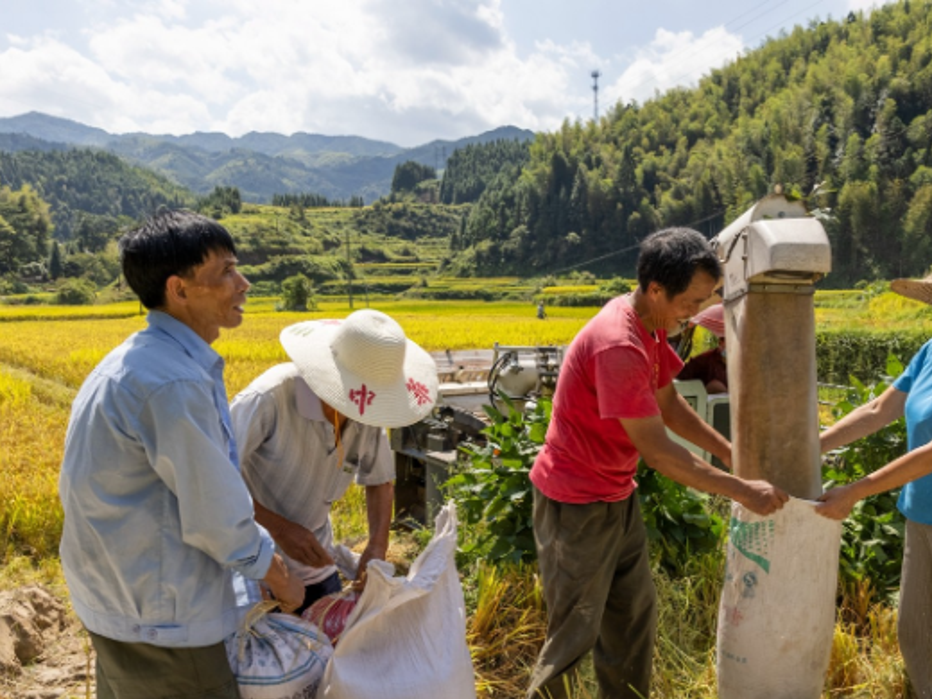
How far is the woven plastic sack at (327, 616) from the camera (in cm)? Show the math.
Opposite edges: (356, 590), (319, 629)
Actual size: about 15.6 cm
Size in pixels = sqrt((356 - 319)^2 + (629 - 590)^2) = 54 px
Focal length: about 770 px
Distance from the camera = focal length * actual size / size in pixels = 770 * 15.6 / 54 = 222.4 cm
